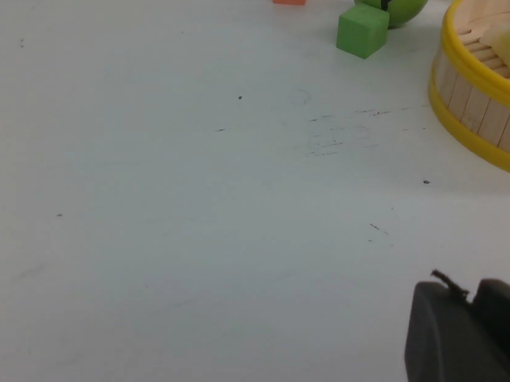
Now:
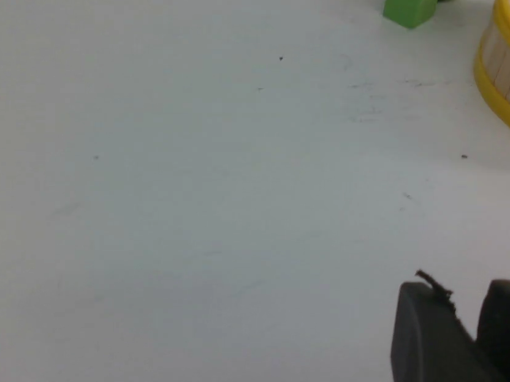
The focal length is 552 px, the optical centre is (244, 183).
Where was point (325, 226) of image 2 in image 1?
[295, 267]
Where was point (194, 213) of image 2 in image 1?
[162, 265]
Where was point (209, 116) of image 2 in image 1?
[172, 162]
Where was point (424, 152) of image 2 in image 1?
[387, 181]
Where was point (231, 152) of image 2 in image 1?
[196, 198]
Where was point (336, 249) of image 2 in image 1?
[308, 290]
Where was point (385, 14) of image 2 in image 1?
[338, 46]
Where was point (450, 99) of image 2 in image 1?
[408, 126]
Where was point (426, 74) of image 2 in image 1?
[383, 103]
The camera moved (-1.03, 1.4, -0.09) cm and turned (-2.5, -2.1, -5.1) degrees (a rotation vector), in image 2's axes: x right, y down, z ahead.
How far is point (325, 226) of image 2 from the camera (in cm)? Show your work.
Same point in image 1: (295, 267)
Lens distortion: small
Without the rotation = (295, 267) rotated by (2.5, 2.1, 5.1) degrees = (309, 248)
Disparity in y = 248 - 226 = 22 px
Pixels from centre = 248 - 183 = 65 px
Depth = (focal length · move down - pixels from centre · move ahead) / disparity = (552 · 1.4 - 65 · (-0.09)) / 22 = (772.8 - (-5.85)) / 22 = 778.65 / 22 = 35.4 cm
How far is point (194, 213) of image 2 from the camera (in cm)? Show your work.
Same point in image 1: (162, 265)
Lens distortion: small
Without the rotation = (162, 265) rotated by (2.5, 2.1, 5.1) degrees = (177, 234)
Disparity in y = 234 - 213 = 21 px
Pixels from centre = 234 - 183 = 51 px
Depth = (focal length · move down - pixels from centre · move ahead) / disparity = (552 · 1.4 - 51 · (-0.09)) / 21 = (772.8 - (-4.59)) / 21 = 777.39 / 21 = 37.0 cm
